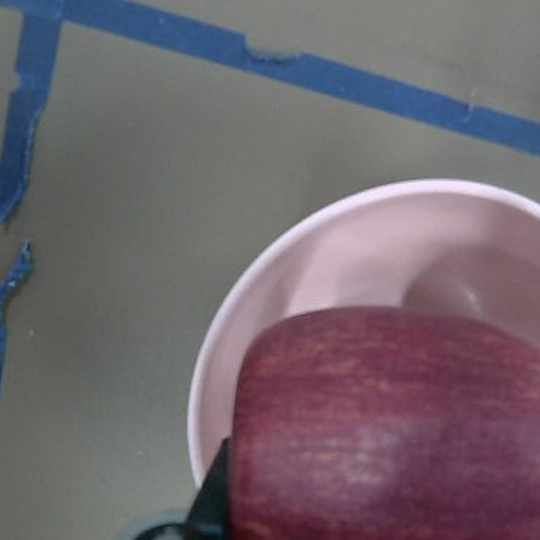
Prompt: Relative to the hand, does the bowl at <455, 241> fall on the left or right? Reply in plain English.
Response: The lateral correction needed for the bowl at <455, 241> is to the right.

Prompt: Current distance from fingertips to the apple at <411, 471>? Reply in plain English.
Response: Distance from the claw tips to the apple at <411, 471> is estimated at 38mm.

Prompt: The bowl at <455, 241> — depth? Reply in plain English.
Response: From where the picture was taken, the bowl at <455, 241> is about 221mm away.

